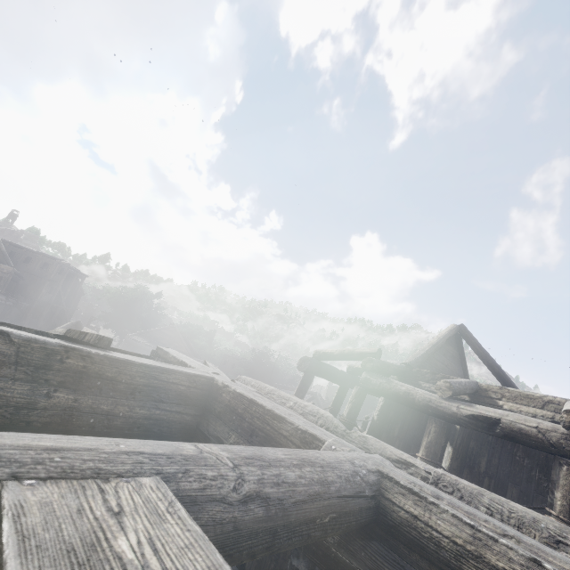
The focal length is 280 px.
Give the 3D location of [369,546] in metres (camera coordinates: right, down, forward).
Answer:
(0.58, 1.79, 1.95)

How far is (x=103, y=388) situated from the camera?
2.99 meters

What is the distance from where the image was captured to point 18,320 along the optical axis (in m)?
37.2

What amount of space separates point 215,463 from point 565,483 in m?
7.14

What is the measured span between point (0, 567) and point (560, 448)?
25.6ft

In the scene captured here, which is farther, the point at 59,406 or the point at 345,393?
the point at 345,393

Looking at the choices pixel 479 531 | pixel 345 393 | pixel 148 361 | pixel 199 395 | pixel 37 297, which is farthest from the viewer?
pixel 37 297

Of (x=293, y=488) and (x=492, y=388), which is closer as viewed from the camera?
(x=293, y=488)

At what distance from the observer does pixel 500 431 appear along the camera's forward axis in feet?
19.5

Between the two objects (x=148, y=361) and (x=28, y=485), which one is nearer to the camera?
(x=28, y=485)

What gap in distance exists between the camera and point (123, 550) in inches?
24.1

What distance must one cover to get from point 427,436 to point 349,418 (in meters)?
2.13

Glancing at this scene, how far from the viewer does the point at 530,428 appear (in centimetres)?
566

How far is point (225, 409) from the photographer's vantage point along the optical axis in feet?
11.6

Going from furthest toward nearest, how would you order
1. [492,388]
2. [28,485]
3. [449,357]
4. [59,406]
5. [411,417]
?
[449,357] → [411,417] → [492,388] → [59,406] → [28,485]

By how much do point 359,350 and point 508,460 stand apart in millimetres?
4523

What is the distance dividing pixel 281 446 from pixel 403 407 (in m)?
8.31

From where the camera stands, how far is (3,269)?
31375 millimetres

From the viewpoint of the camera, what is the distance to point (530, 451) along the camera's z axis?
710 cm

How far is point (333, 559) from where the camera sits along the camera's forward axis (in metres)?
2.03

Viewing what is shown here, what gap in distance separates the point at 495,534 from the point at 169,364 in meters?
3.49

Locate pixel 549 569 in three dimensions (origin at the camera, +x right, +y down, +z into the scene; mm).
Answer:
(1338, 1437, 1439)

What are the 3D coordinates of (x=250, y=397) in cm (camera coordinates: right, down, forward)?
(-40, 131, 330)
